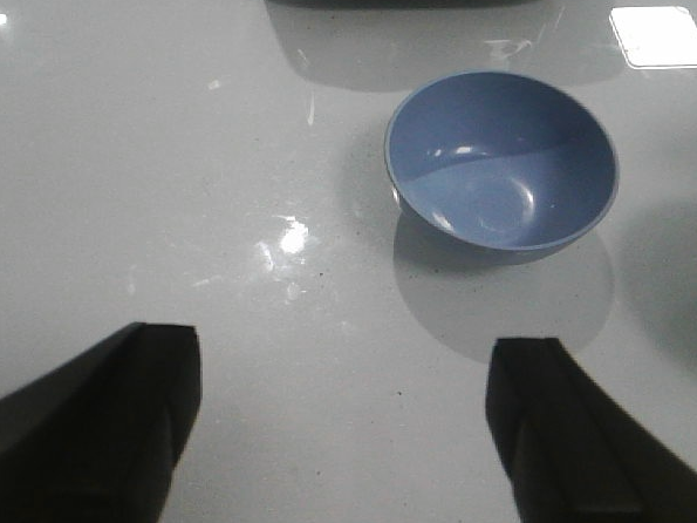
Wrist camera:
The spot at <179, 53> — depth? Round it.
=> 45 centimetres
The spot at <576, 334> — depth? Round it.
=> 34 centimetres
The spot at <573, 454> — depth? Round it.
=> 8 centimetres
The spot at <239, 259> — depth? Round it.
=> 36 centimetres
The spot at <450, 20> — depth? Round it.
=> 48 centimetres
